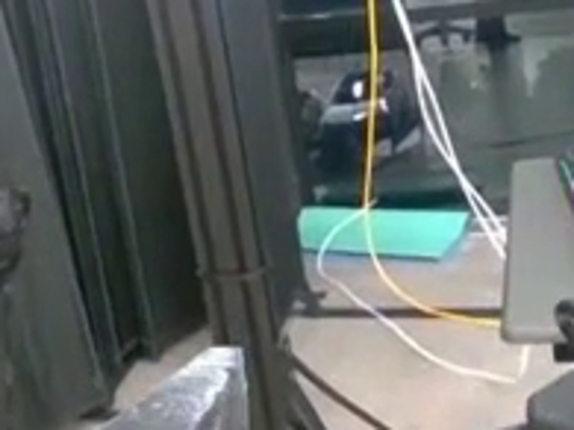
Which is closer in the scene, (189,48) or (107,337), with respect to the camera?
(189,48)

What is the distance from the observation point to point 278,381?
63.5cm

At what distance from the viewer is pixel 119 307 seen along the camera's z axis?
296.5 centimetres

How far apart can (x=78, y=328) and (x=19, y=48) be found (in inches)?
31.10

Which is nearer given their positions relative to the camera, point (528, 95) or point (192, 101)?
point (192, 101)

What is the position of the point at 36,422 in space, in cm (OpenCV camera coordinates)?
(-68.7, 57.5, 266.8)

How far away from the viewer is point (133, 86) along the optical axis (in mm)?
2787

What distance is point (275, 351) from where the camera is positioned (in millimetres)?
630

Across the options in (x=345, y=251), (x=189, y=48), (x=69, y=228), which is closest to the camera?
(x=189, y=48)

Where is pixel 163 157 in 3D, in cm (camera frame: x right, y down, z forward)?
(-36.8, -17.3, 291.3)

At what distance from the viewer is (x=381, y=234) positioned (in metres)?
3.515

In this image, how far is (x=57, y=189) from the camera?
2687mm

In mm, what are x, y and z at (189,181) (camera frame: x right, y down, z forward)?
(-58, -20, 585)

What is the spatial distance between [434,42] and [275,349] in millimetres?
3118

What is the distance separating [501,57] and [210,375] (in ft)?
11.849

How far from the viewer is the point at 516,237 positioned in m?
1.308

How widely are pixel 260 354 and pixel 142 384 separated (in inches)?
95.40

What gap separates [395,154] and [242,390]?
363.4cm

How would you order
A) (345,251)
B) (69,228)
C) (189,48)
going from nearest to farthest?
(189,48) → (69,228) → (345,251)

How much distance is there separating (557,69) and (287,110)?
1.039m

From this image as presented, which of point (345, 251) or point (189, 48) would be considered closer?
point (189, 48)

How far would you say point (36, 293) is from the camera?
8.553 ft

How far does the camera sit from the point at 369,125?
3.644 metres
